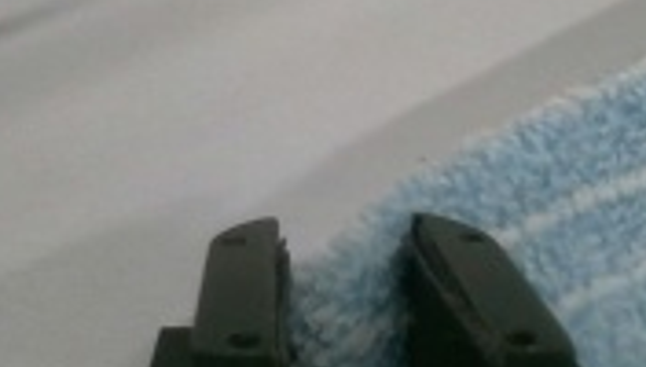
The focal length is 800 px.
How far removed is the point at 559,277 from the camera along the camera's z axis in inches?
4.17

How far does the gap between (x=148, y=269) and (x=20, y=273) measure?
1.8 cm

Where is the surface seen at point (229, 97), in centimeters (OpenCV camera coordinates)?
(-1.6, -1.4, 13.1)

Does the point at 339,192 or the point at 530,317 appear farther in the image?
the point at 339,192

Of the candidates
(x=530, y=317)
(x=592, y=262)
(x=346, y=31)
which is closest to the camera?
(x=530, y=317)

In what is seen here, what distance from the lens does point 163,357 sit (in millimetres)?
80

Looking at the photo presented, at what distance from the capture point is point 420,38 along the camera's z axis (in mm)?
149

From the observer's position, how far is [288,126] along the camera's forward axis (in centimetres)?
13.1

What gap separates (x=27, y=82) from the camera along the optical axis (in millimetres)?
121

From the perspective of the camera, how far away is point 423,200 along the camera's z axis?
104mm

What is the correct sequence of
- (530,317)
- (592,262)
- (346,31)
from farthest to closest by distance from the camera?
(346,31) → (592,262) → (530,317)

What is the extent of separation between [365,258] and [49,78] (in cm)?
6.0

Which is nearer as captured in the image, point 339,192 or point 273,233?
point 273,233

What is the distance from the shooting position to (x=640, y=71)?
0.413ft

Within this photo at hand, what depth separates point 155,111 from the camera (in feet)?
0.410

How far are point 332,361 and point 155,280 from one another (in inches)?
1.28

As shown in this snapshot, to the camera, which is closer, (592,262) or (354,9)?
(592,262)

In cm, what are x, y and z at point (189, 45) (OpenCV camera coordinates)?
(-2.3, -2.3, 13.3)

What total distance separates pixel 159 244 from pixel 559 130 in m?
0.060

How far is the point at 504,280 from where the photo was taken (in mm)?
84

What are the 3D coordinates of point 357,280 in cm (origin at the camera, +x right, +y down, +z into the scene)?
(0.4, 1.2, 9.6)
